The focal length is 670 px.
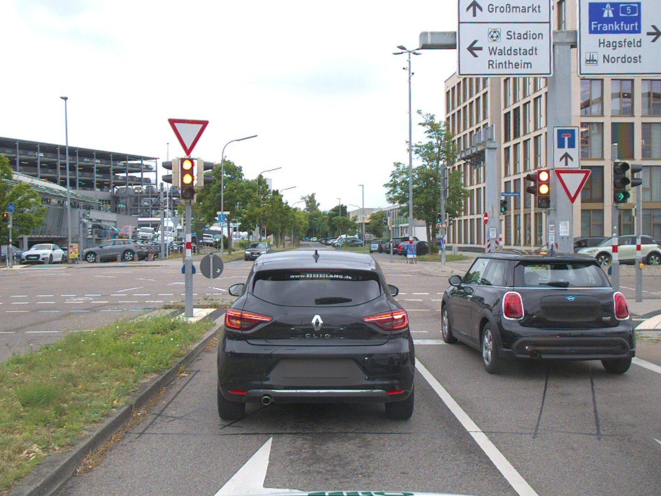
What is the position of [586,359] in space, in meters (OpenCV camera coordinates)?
(3.44, 1.43, 9.03)

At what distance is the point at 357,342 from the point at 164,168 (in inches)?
373

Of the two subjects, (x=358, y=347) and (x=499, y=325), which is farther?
(x=499, y=325)

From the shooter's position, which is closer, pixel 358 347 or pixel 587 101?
pixel 358 347

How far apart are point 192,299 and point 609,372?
1292cm

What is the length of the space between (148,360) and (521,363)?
4674 mm

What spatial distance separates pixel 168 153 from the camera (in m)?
13.6

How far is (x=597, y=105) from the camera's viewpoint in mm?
57240

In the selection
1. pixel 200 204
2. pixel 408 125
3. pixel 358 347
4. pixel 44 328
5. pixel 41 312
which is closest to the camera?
pixel 358 347

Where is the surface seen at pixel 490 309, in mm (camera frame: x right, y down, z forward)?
(1876, 689, 7859)

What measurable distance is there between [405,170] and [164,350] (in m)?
50.3

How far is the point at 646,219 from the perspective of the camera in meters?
57.9

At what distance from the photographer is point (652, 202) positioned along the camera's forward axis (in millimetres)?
57425

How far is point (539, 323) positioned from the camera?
7.66 meters

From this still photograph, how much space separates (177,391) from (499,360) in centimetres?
371

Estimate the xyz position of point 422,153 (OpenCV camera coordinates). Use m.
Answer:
(8.33, -8.16, 60.17)

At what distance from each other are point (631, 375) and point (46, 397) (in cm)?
603

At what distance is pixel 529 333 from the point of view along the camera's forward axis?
7709 millimetres

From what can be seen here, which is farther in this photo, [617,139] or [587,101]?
[587,101]

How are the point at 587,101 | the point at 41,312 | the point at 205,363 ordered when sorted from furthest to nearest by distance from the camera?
the point at 587,101, the point at 41,312, the point at 205,363

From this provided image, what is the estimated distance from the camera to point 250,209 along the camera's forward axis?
6800 cm

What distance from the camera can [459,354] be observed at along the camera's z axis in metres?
9.41

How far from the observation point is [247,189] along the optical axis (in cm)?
5703
